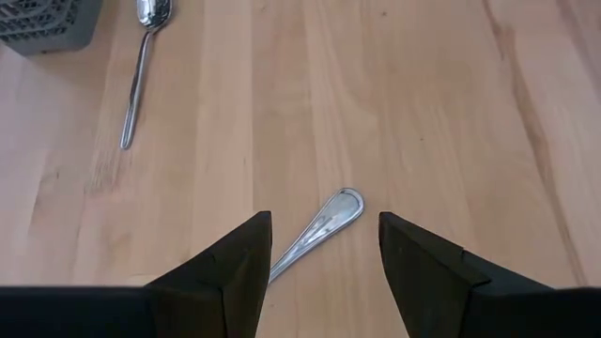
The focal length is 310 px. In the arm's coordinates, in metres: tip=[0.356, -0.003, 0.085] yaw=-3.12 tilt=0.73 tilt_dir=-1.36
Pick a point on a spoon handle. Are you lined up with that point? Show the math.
Spoon handle: at (323, 222)
Where the gripper would land, going straight down: (344, 252)
Gap right in the picture ≈ -0.013 m
Gap up in the picture ≈ 0.019 m
Picture right, in the arm's axes = (cos(yaw), sin(yaw)) = (cos(-3.12), sin(-3.12)) = (-1.000, -0.022)
Picture up, in the arm's axes = (-sin(yaw), cos(yaw)) = (0.022, -1.000)
Move = gap right × picture right + gap up × picture up = -0.013 × (-1.000, -0.022) + 0.019 × (0.022, -1.000) = (0.013, -0.019) m
Target = tip + move = (0.356, -0.003) + (0.013, -0.019) = (0.369, -0.022) m
Length of the move = √(0.013² + (-0.019)²) = 0.023 m
Lined up (within 0.02 m)? 0.023 ≥ 0.02, so no
